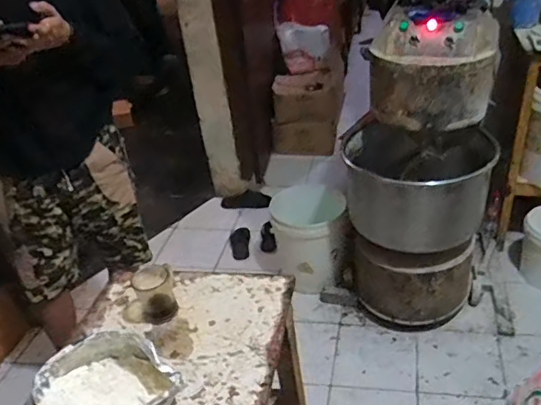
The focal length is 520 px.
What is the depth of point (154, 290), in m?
0.948
